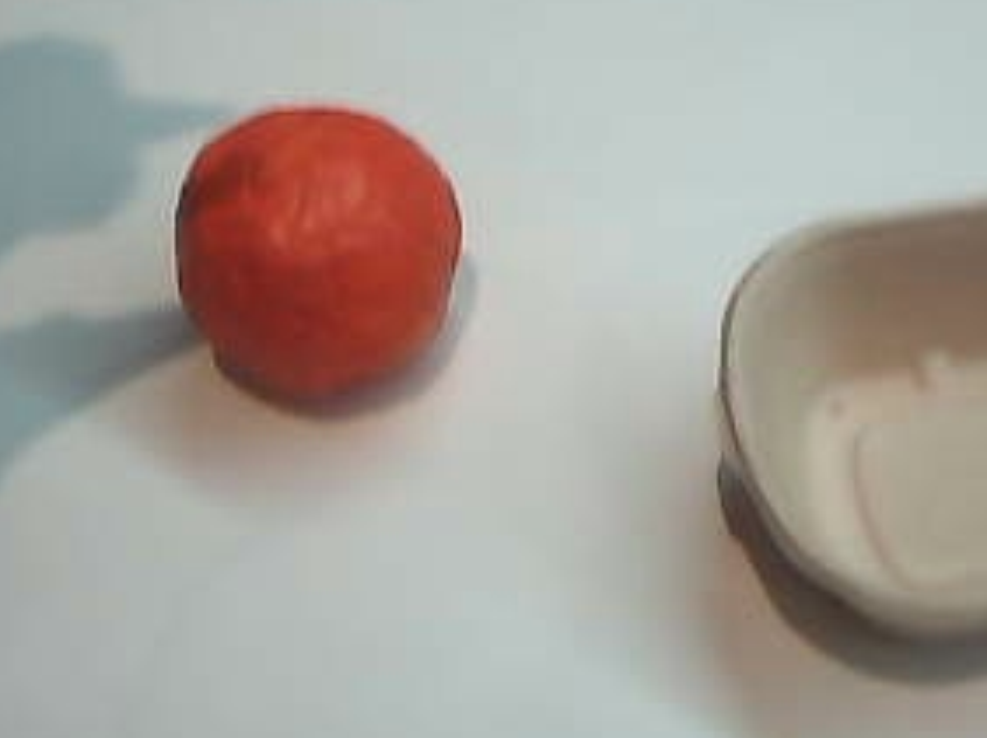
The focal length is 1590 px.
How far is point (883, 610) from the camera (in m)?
0.34
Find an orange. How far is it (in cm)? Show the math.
Location: (316, 211)
Edge pixels: (318, 110), (318, 396)
Size in pixels = 396 − 110 = 286 px
Real size ≈ 7.3 cm
Distance from the camera = focal length × real size / size in pixels = 1590 × 7.3 / 286 = 40.6 cm
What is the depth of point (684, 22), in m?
0.52
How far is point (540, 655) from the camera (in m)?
0.38
